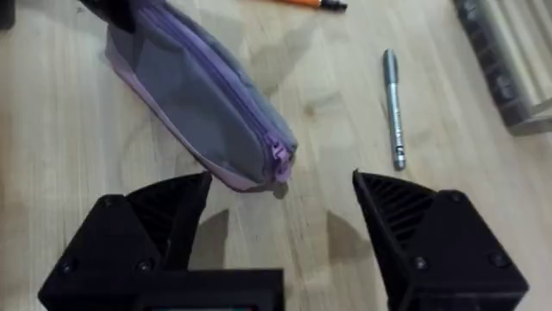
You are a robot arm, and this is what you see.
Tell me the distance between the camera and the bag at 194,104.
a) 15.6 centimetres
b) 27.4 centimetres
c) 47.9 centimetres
b) 27.4 centimetres
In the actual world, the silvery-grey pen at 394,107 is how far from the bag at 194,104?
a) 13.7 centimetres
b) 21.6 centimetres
b) 21.6 centimetres
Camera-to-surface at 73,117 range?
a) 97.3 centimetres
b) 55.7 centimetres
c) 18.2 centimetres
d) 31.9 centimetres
d) 31.9 centimetres
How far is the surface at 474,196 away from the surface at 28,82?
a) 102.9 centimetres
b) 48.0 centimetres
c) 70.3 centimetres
b) 48.0 centimetres
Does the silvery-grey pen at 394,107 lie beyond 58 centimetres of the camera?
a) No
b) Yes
a) No
